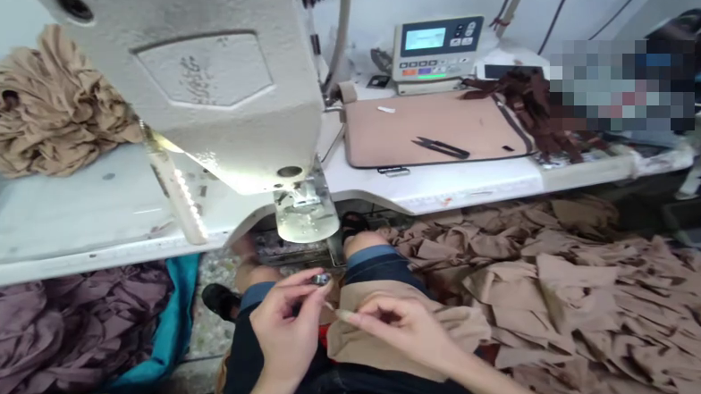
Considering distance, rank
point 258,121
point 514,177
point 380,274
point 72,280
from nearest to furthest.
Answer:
point 258,121
point 514,177
point 380,274
point 72,280

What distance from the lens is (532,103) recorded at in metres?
0.547

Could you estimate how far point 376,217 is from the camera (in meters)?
1.177

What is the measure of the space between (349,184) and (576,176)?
14.15 inches

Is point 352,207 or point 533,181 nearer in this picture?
point 533,181

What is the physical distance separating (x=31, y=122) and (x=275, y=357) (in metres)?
0.627

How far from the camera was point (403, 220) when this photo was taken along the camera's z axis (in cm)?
131.4

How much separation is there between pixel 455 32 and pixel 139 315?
1.511 meters

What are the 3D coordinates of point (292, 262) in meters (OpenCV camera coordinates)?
(-0.242, 0.363, 1.151)

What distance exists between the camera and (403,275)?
55.0 centimetres

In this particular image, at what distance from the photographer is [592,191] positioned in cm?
127.3

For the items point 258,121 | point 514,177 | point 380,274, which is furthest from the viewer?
point 380,274

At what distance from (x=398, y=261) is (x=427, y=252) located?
0.454 m

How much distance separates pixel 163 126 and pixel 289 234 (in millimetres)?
189

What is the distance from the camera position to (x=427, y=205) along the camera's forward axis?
18.65 inches

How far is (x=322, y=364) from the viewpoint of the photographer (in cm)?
47.3

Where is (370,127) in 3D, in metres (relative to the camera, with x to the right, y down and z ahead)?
(0.036, -0.180, 0.551)

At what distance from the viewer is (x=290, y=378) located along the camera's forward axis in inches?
11.69

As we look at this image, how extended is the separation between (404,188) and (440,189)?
57mm

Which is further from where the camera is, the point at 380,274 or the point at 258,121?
the point at 380,274

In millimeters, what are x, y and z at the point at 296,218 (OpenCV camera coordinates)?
(-58, 30, 297)

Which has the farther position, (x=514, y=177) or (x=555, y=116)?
(x=555, y=116)

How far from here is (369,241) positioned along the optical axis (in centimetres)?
58.0
